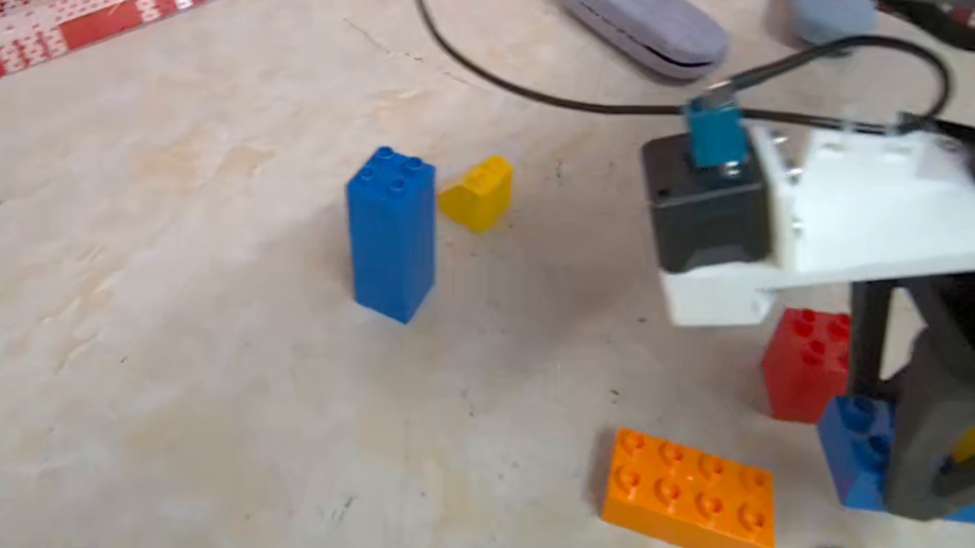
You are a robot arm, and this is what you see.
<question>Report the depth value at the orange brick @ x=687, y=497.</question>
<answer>Depth: 11.2 inches.</answer>
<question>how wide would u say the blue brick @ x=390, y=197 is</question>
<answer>Roughly 1.6 inches.</answer>
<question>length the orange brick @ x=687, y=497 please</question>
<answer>My estimate is 2.5 inches.</answer>
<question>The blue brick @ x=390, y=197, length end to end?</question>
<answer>Looks like 3.3 inches.</answer>
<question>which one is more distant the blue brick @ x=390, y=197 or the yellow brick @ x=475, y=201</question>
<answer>The more distant is the yellow brick.</answer>
